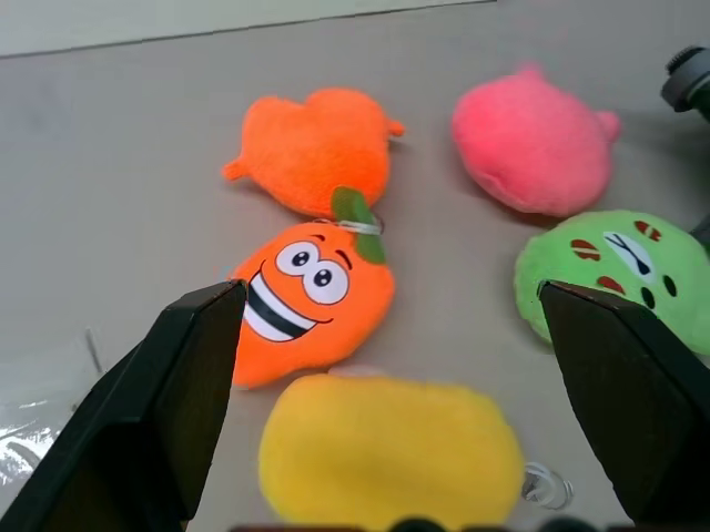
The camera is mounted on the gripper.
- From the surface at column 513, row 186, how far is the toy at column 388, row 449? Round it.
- Roughly 0.16 metres.
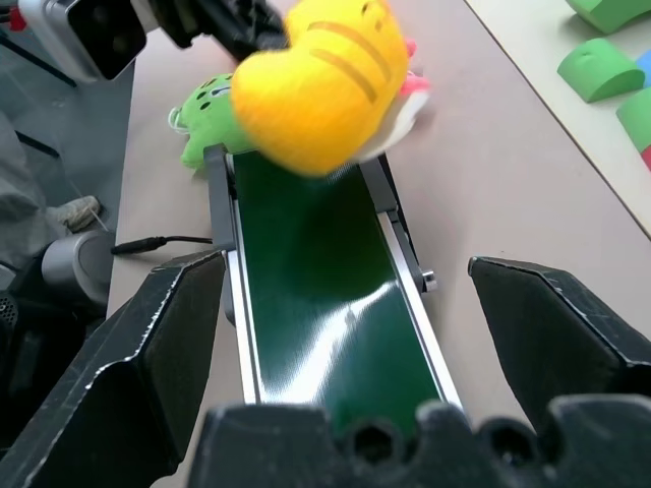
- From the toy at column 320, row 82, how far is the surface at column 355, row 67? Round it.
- Roughly 0.02 metres.
